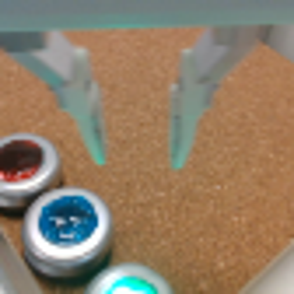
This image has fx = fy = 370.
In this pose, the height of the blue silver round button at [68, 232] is 4.0 cm.
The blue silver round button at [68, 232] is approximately 6.4 cm in width.
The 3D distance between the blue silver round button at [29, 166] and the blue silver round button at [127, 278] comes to 13.1 cm.
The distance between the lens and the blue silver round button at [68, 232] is 27.6 cm.
